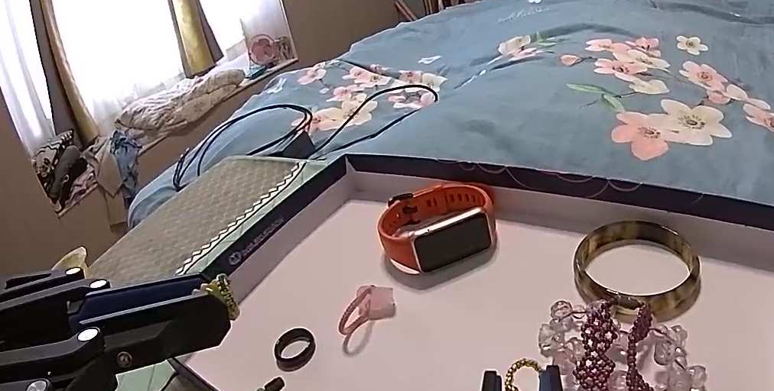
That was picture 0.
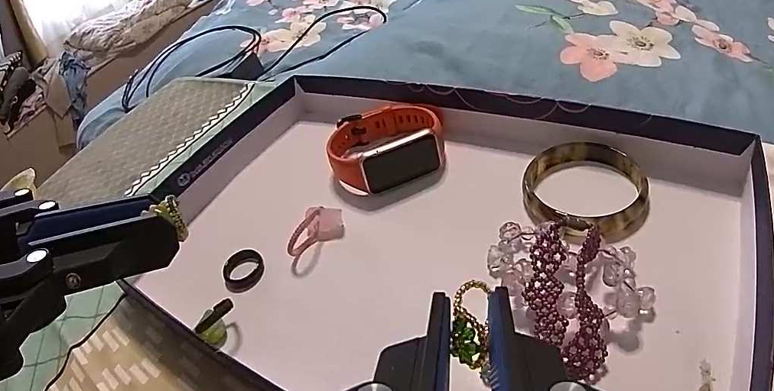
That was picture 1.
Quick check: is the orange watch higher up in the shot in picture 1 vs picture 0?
Yes
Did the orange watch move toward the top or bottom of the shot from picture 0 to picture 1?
Top
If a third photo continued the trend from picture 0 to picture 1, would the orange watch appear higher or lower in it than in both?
Higher
